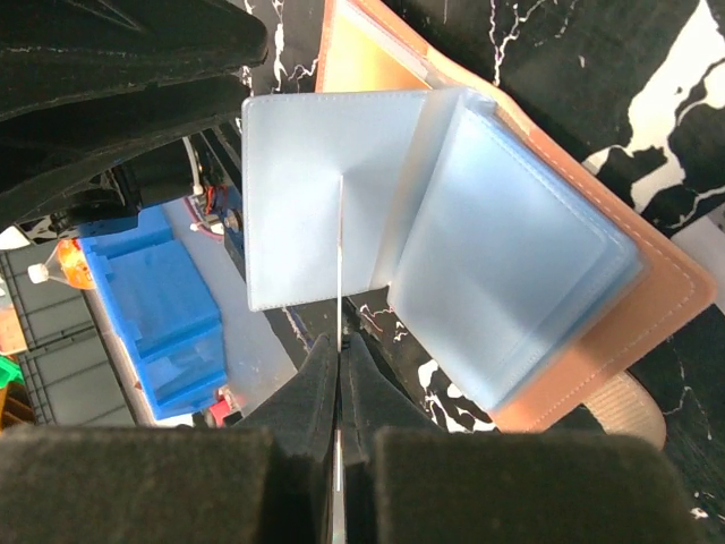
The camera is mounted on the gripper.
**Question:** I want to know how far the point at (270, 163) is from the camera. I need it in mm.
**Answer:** Roughly 142 mm from the viewpoint.

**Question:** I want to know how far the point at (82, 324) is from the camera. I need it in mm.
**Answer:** Roughly 2228 mm from the viewpoint.

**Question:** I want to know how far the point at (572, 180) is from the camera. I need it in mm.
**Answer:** Roughly 126 mm from the viewpoint.

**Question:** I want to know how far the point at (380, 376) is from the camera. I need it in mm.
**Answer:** Roughly 104 mm from the viewpoint.

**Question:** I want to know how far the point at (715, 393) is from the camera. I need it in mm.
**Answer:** Roughly 121 mm from the viewpoint.

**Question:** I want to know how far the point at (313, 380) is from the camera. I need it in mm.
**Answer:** Roughly 101 mm from the viewpoint.

